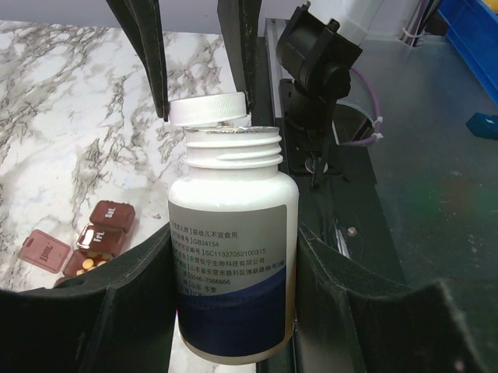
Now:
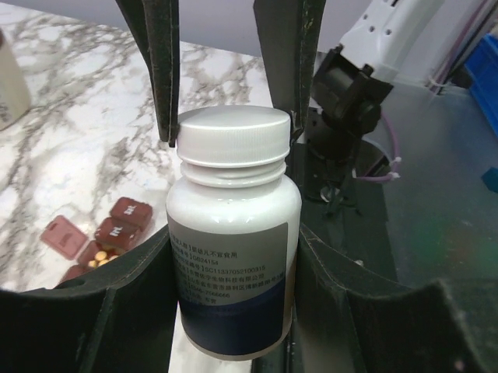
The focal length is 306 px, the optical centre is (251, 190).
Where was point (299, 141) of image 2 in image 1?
[277, 115]
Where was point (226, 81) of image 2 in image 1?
[193, 65]
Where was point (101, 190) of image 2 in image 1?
[79, 197]
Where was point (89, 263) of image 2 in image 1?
[77, 273]
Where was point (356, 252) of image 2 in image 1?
[348, 219]
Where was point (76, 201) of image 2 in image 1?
[55, 212]
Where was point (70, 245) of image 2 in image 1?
[53, 258]
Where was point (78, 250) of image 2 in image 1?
[63, 262]
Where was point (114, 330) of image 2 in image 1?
on the gripper
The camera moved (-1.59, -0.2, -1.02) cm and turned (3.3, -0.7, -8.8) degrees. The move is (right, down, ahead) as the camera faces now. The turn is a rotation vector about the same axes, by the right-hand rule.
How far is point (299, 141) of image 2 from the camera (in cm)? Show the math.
Match in image 1: (277, 115)
Lens distortion: small
Corrected for the turn = (277, 115) rotated by (-3.3, 0.7, 8.8) degrees = (290, 138)
Disparity in x = 290 - 299 = -9 px, too small to triangulate
Depth by eye ≈ 47.9 cm
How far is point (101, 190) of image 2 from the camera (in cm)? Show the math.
Match in image 1: (79, 197)
Lens distortion: small
Corrected for the turn = (79, 197) rotated by (-3.3, 0.7, 8.8) degrees = (83, 189)
Disparity in x = 83 - 101 = -18 px
Pixels from centre = 83 - 251 = -168 px
Depth = (focal length · move right - pixels from centre · move ahead) / disparity = (306 · (-1.59) - (-168) · (-1.02)) / (-18) = (-486.54 - 171.36) / (-18) = -657.9 / (-18) = 36.5 cm
